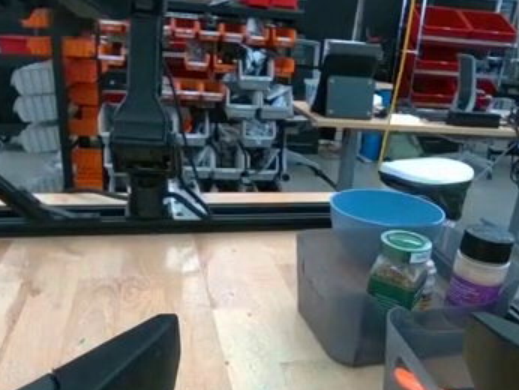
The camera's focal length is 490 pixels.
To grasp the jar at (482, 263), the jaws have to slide right.
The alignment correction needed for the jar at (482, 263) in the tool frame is 17.9 cm to the right and 11.1 cm down.
